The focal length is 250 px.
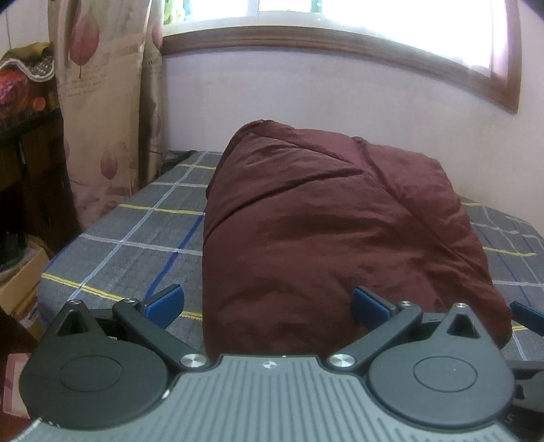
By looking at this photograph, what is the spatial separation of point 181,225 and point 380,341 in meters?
0.463

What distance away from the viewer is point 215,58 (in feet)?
1.953

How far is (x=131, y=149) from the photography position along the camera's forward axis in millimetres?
646

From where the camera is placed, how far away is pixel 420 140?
0.600m

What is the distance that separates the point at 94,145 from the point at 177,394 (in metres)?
0.862

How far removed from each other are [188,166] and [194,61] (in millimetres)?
329

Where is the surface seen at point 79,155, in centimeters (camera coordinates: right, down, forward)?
(-65.6, -25.1, 65.0)

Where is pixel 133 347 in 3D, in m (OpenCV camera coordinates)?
(-0.041, 0.035, 0.061)

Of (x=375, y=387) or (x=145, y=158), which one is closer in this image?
(x=375, y=387)

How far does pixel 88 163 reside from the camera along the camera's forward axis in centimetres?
66.5

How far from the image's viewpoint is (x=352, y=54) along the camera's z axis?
524 mm

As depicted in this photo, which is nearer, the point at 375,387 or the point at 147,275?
the point at 375,387

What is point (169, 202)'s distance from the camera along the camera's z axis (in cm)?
54.9

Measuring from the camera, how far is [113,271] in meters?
0.365

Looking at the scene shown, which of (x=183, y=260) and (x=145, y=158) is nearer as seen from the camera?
(x=183, y=260)

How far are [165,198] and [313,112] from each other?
0.447 metres

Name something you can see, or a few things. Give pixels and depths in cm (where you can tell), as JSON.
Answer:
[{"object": "folded maroon padded jacket", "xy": [333, 231]}, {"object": "window", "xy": [374, 20]}, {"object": "grey plaid bedspread", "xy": [135, 238], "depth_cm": 44.0}]

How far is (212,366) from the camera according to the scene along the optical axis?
6.0cm
